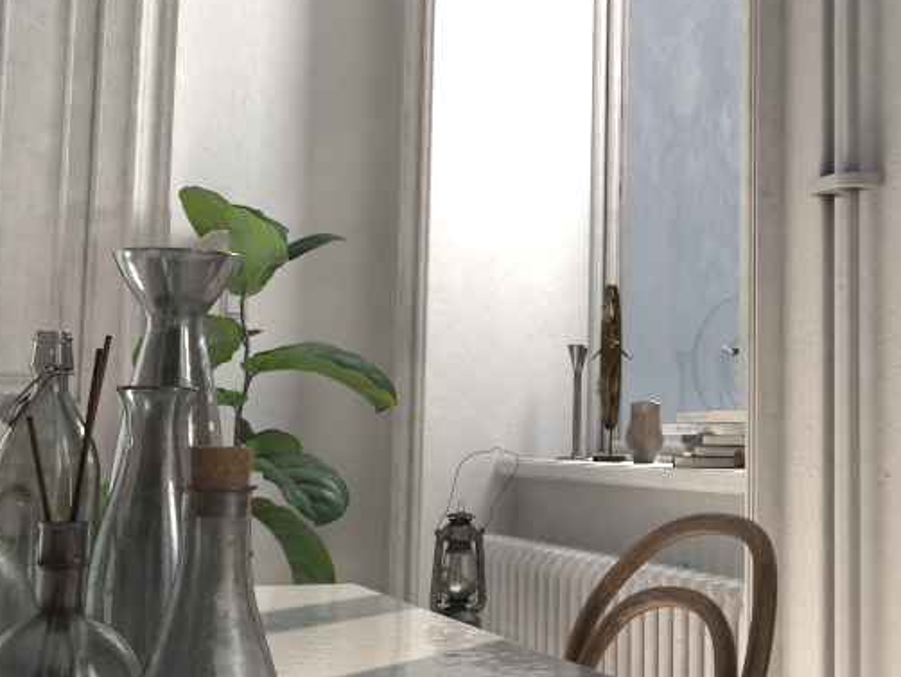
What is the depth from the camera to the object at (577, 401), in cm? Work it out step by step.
Edges: (577, 343), (577, 459)
True size parallel to the image plane ~ 28.7 cm
Size in pixels = 459 - 343 = 116 px
Focal length ~ 1590 px
Depth = focal length * true size / size in pixels = 1590 * 28.7 / 116 = 393.4 cm
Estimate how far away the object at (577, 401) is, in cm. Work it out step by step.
Edges: (577, 344), (577, 459)
True size parallel to the image plane ~ 29.6 cm
Size in pixels = 459 - 344 = 115 px
Depth = focal length * true size / size in pixels = 1590 * 29.6 / 115 = 409.3 cm
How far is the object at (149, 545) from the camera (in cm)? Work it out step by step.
Edges: (184, 389), (141, 669)
True size parallel to the image plane ~ 21.9 cm
Size in pixels = sqrt((184 - 141)**2 + (669 - 389)**2) = 283 px
Depth = focal length * true size / size in pixels = 1590 * 21.9 / 283 = 123.0 cm
